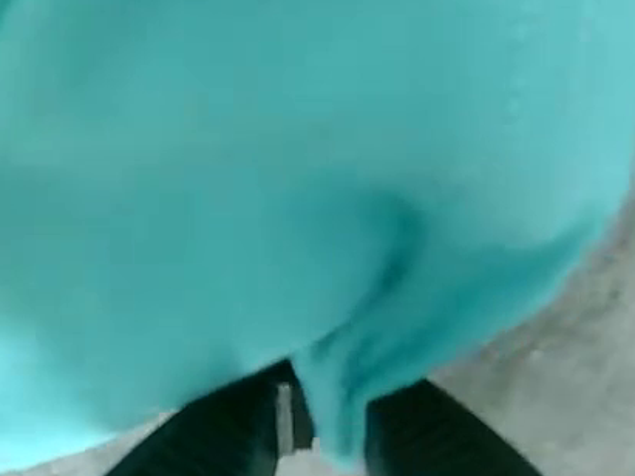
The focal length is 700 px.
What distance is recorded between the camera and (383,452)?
4.05 inches

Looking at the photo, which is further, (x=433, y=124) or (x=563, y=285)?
(x=563, y=285)

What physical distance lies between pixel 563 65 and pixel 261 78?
38 mm

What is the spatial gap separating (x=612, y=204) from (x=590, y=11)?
33 mm

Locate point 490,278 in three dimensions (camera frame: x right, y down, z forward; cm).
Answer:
(2.7, 0.6, 10.6)

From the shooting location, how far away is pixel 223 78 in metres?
0.084

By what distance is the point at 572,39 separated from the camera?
85 mm

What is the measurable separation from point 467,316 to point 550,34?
0.045 metres

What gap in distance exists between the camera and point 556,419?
0.146m

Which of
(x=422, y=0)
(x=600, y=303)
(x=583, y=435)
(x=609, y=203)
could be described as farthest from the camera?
(x=583, y=435)

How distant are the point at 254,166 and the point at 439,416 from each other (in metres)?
0.049

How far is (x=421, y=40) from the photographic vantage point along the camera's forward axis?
0.273ft

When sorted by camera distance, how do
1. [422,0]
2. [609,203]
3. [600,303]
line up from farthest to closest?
[600,303], [609,203], [422,0]

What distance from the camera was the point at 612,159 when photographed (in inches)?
3.84

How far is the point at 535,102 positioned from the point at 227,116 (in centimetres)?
3.9

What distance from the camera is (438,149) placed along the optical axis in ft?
0.298

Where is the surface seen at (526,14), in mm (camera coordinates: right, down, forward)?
(25, -27, 83)

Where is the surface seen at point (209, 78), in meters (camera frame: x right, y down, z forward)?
(-0.013, -0.019, 0.084)

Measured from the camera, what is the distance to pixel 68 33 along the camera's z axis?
0.081 m

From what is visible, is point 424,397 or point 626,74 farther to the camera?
point 424,397

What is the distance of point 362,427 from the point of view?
11.8 cm

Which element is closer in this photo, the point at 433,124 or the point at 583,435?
the point at 433,124
